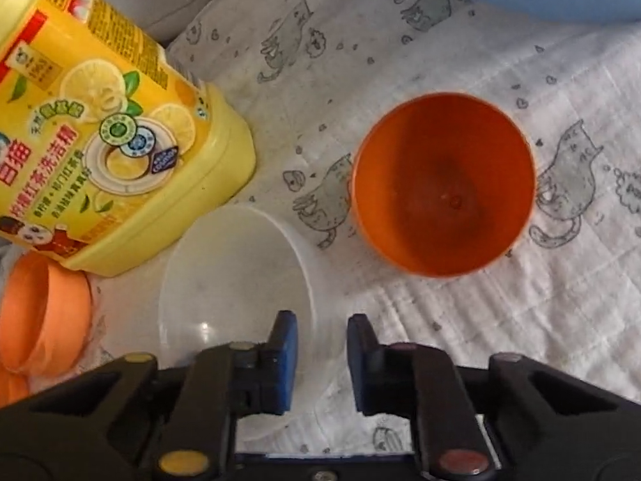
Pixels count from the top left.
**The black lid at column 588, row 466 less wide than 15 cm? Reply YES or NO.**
no black lid visible

**Is there a small orange bowl in view? Reply YES or NO.**
YES

